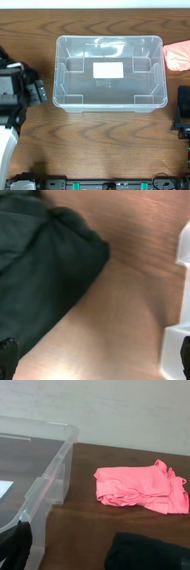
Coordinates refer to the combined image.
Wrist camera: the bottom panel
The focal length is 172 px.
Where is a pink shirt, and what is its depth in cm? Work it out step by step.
Location: (138, 487)
Endpoints: (95, 488), (182, 486)
Size in pixels = √((182 − 95)² + (488 − 486)²) = 87 px
Real size ≈ 18.9 cm
Depth = focal length × real size ÷ size in pixels = 172 × 18.9 ÷ 87 = 37.4 cm
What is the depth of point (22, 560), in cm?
8.6
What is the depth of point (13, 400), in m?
0.532
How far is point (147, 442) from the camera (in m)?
0.611
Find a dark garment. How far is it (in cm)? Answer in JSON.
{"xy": [143, 554], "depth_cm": 24.4}
